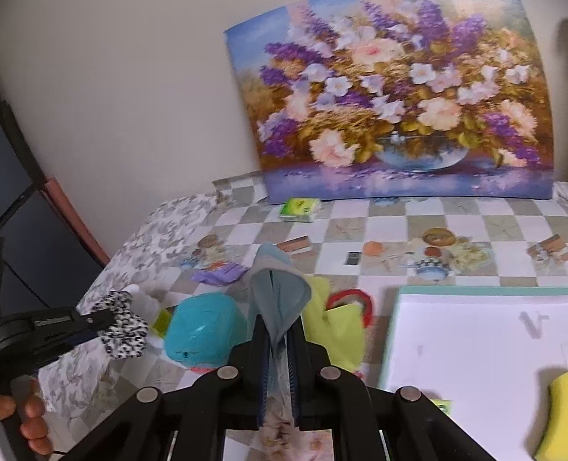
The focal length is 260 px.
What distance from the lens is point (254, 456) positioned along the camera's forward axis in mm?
193

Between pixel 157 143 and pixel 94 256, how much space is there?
45.83 inches

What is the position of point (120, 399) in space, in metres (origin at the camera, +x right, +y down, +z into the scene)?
(-0.258, 0.261, 0.284)

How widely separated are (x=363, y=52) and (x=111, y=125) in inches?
32.22

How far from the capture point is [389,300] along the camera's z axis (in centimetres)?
29.6

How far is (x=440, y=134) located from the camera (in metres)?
0.361

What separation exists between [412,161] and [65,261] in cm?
173.3

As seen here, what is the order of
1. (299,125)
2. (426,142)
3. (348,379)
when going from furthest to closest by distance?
(299,125)
(426,142)
(348,379)

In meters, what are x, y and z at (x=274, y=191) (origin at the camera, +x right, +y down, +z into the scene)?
(-0.020, -0.083, 0.542)

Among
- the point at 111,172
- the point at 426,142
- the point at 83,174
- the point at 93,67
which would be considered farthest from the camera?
the point at 83,174

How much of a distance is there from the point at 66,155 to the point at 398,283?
1.438m

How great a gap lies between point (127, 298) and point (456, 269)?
40.4 centimetres

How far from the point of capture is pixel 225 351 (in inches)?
9.08

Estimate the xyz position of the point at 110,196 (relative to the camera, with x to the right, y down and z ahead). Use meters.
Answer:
(-0.779, -0.171, 0.984)

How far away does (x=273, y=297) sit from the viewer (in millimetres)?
114

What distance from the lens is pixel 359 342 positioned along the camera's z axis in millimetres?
245

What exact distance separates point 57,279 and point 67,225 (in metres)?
0.337

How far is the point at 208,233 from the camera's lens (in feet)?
1.845

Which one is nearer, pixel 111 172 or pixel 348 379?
pixel 348 379

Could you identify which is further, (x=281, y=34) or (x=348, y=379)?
(x=281, y=34)

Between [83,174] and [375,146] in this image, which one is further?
[83,174]

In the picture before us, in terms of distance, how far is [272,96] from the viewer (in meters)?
0.452

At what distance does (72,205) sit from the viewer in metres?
1.214
